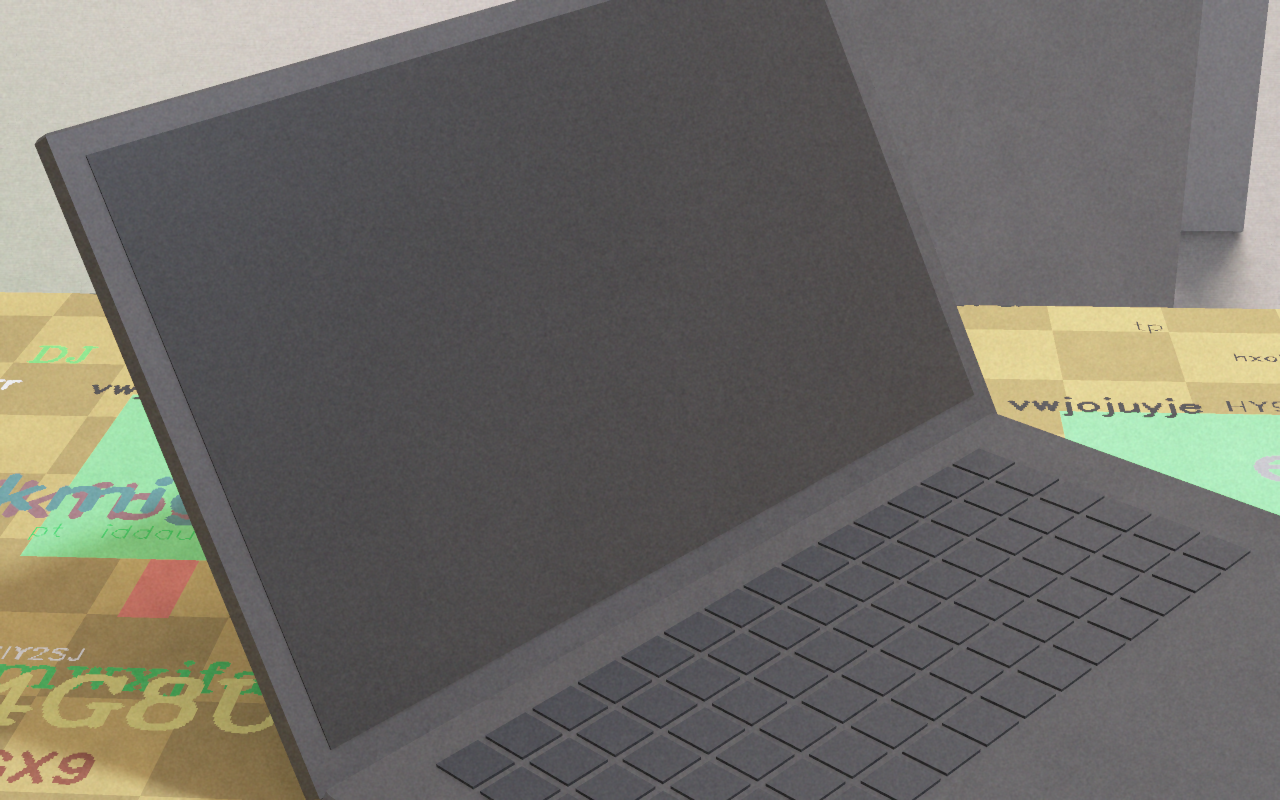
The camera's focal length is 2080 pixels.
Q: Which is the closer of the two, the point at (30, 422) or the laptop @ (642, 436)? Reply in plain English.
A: The laptop @ (642, 436), I think.
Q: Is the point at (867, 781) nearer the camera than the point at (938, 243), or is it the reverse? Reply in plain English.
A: The point at (867, 781) is nearer.
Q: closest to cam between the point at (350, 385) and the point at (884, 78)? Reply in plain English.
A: the point at (350, 385)
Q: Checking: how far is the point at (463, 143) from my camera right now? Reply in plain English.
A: It's roughly 66.1 centimeters from the lens.
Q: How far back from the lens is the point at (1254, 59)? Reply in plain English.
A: I'd estimate 316.3 centimeters.
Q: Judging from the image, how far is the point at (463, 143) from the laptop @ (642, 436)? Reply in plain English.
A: The distance is about 11.2 centimeters.
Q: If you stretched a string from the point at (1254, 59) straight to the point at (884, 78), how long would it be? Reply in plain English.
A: Around 133.5 centimeters.
